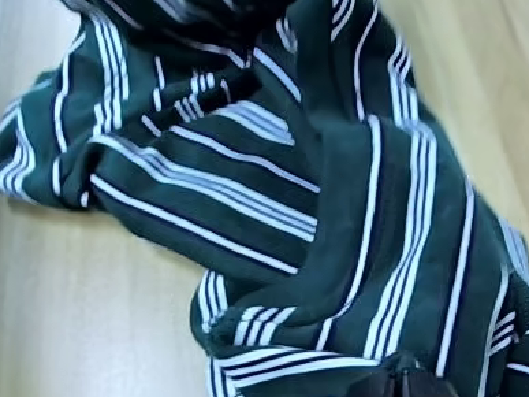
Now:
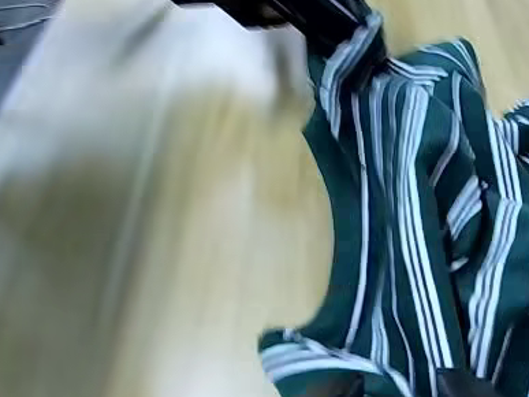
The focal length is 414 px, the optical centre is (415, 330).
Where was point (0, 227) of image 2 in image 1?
out of view
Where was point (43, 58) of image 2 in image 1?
out of view
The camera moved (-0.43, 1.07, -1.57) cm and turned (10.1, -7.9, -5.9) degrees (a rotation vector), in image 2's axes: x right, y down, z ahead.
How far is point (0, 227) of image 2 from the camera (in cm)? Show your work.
Match in image 1: out of view, so can't triangulate
Depth ≈ 19.2 cm
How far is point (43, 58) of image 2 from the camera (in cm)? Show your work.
Match in image 1: out of view, so can't triangulate
Depth ≈ 25.8 cm
